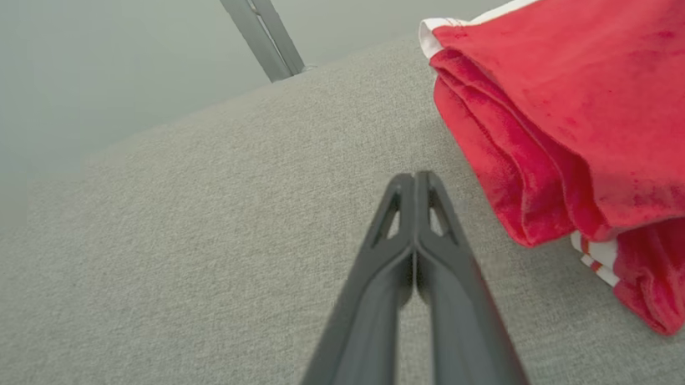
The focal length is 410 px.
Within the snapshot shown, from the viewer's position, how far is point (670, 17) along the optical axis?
5.67 inches

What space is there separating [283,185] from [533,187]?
189 mm

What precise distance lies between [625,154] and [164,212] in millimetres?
302

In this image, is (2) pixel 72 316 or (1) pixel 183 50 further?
(1) pixel 183 50

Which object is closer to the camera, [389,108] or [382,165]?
[382,165]

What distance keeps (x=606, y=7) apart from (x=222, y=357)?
24.3 cm

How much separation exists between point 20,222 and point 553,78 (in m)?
0.479

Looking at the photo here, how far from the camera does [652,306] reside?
0.445 ft

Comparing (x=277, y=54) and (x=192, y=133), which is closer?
(x=192, y=133)

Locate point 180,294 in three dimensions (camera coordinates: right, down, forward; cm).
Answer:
(-9.1, 5.8, 25.7)

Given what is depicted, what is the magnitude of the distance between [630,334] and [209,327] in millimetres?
196

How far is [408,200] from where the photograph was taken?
92 mm

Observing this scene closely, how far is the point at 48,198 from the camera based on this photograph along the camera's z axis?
44.5cm

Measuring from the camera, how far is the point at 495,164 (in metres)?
0.141

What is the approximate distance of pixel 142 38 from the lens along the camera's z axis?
739 millimetres

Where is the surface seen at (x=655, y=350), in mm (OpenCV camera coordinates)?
(113, 58, 139)

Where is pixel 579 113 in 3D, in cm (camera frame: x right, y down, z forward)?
(8.3, -2.7, 13.3)

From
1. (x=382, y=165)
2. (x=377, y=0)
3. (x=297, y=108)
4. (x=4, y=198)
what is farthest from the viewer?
(x=377, y=0)

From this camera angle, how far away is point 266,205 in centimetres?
28.0

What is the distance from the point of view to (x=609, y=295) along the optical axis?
15.7cm

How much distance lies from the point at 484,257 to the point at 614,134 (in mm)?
83

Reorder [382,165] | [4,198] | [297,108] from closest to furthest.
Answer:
[382,165]
[297,108]
[4,198]

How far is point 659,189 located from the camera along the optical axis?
0.108 meters
